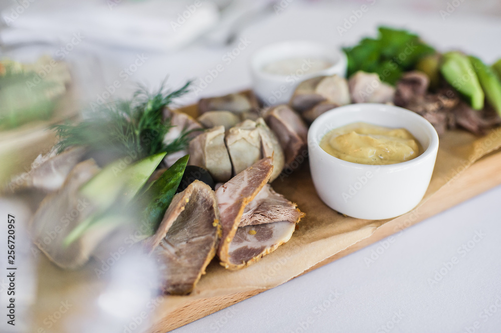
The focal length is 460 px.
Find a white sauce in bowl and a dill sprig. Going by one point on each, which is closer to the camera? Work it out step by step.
White sauce in bowl: at (296, 65), depth ≈ 38.1 cm
Dill sprig: at (127, 126), depth ≈ 27.3 cm
Depths: 27.3 < 38.1
Closer to the camera: dill sprig
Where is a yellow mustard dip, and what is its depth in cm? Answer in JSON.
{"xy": [371, 144], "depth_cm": 25.3}
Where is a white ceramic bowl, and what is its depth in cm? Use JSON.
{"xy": [372, 179], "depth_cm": 24.1}
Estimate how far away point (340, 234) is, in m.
0.249
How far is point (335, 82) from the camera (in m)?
0.311
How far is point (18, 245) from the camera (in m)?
0.212
